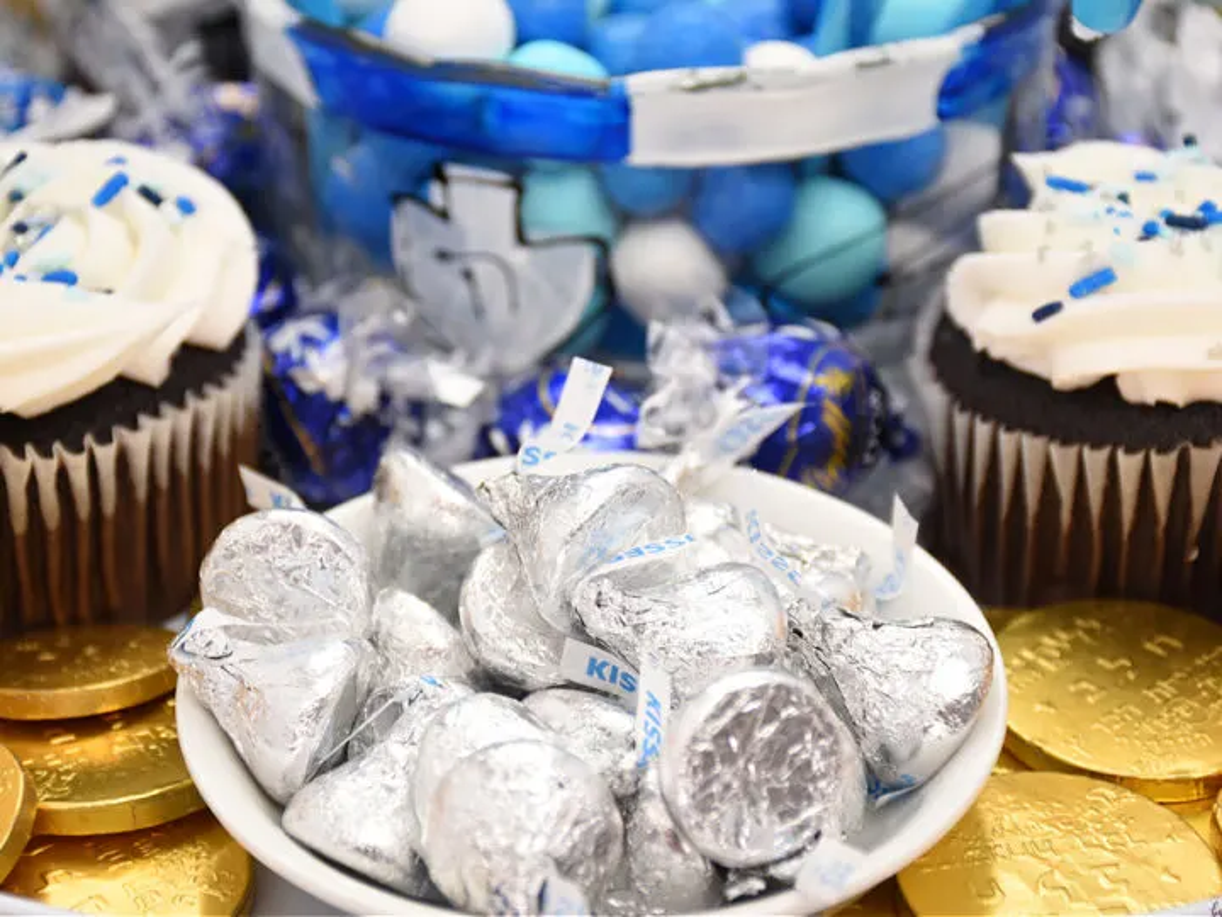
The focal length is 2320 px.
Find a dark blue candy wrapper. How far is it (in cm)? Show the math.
Position in the image: (827, 408)
Edge pixels: (752, 338), (874, 464)
Apparent size = √((874 − 752)² + (464 − 338)²) = 175 px
Actual size ≈ 2.9 cm
Depth = focal length × actual size / apparent size = 2320 × 2.9 / 175 = 38.4 cm
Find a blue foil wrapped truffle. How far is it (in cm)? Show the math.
Position in the image: (542, 408)
Edge pixels: (498, 415), (639, 415)
Apparent size = 639 − 498 = 141 px
Actual size ≈ 2.3 cm
Depth = focal length × actual size / apparent size = 2320 × 2.3 / 141 = 37.8 cm
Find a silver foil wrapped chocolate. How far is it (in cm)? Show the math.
Position in the image: (375, 798)
Edge pixels: (343, 865), (431, 678)
Apparent size = √((431 − 343)² + (865 − 678)²) = 207 px
Actual size ≈ 2.6 cm
Depth = focal length × actual size / apparent size = 2320 × 2.6 / 207 = 29.1 cm
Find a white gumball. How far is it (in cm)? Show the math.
Position in the image: (664, 270)
Edge pixels: (611, 260), (727, 281)
Apparent size = √((727 − 611)² + (281 − 260)²) = 118 px
Actual size ≈ 2.0 cm
Depth = focal length × actual size / apparent size = 2320 × 2.0 / 118 = 39.3 cm
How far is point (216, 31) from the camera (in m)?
0.525
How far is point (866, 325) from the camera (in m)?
0.418
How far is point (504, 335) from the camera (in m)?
0.408
